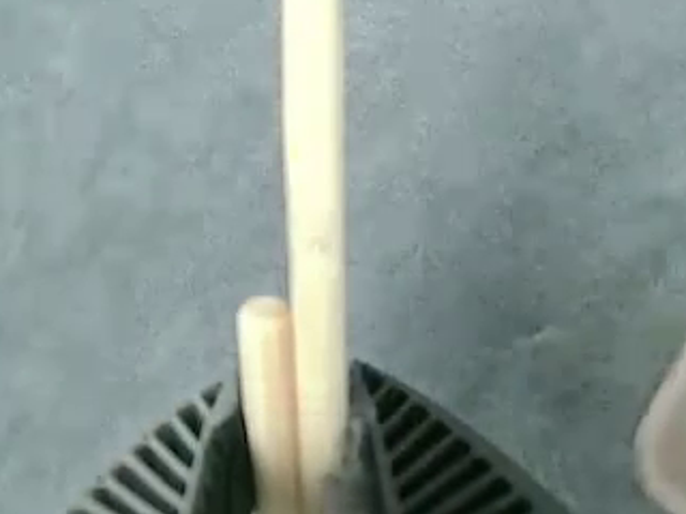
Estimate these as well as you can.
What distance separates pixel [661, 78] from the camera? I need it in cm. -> 30.3 centimetres
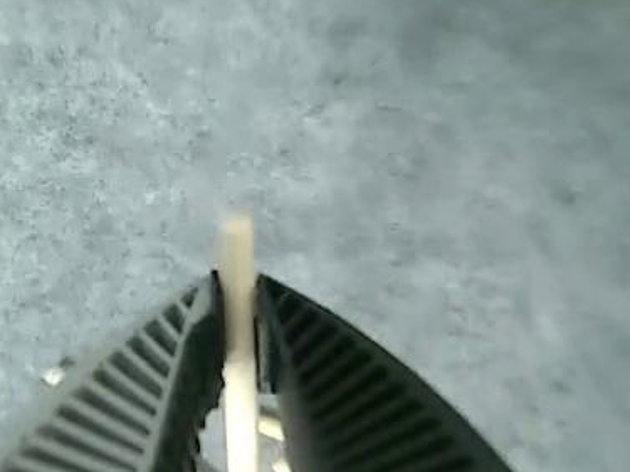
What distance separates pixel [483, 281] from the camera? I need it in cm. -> 21.8 centimetres
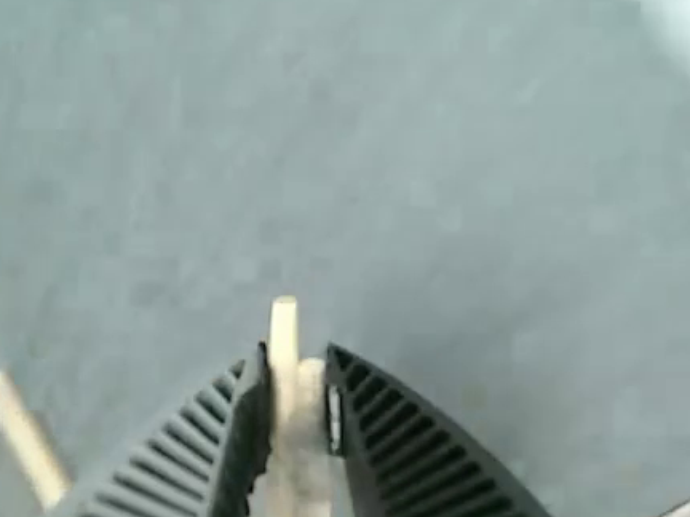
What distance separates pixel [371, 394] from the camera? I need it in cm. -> 11.8 centimetres
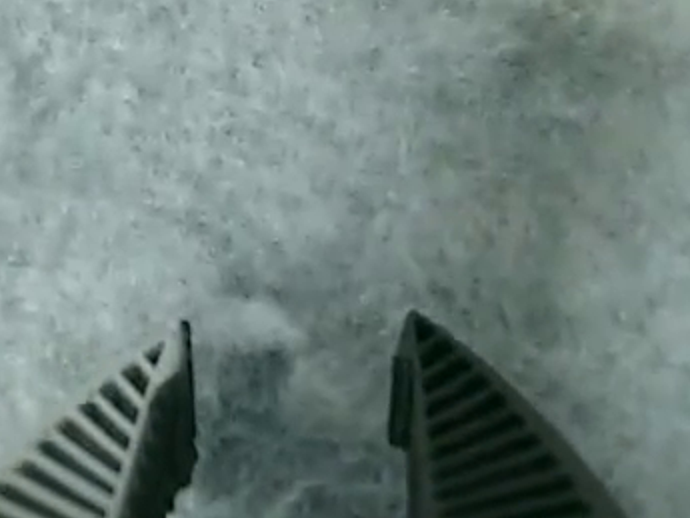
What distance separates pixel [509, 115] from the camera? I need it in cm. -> 16.2 centimetres
